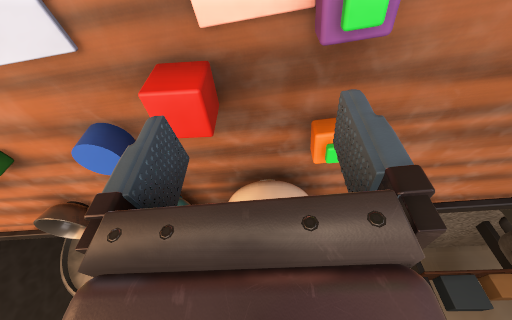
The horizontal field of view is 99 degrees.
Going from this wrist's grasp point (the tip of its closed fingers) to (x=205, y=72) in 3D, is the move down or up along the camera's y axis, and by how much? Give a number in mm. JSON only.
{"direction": "up", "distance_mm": 55}

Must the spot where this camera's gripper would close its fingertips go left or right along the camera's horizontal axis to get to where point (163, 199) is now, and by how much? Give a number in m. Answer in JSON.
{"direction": "left", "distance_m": 0.046}

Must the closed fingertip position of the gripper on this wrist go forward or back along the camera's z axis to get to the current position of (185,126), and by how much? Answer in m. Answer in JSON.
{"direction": "forward", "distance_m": 0.061}

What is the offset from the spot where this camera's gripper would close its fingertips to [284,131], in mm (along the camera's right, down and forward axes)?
(36, -16, 132)

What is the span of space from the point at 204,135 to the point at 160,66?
0.07m

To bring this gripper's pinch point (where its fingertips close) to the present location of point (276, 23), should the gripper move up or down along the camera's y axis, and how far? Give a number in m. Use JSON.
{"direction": "up", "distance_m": 0.091}

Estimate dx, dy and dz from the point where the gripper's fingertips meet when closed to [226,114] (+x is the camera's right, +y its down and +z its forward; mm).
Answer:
(-31, -33, 113)

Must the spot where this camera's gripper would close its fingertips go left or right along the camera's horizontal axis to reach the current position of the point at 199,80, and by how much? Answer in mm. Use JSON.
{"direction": "left", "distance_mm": 43}

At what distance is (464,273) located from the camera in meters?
2.03

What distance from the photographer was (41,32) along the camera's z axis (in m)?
0.17

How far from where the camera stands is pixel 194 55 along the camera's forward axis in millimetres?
194

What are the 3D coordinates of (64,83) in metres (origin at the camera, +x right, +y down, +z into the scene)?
(-0.189, -0.076, 0.216)

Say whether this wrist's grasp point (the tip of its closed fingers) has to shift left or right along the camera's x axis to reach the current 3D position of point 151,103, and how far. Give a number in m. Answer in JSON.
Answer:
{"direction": "left", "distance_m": 0.081}

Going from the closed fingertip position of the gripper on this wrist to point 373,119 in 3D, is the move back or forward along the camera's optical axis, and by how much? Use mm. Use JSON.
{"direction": "back", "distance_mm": 38}

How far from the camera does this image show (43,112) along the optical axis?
9.58 inches

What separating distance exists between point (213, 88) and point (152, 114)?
6.0 centimetres

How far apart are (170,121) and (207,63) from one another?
0.06 meters

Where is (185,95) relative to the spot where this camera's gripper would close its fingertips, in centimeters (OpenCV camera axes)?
(-5.3, -3.1, 3.7)

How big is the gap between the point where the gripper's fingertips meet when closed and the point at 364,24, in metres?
0.10

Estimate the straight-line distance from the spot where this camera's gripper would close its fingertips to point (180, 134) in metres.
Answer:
0.10
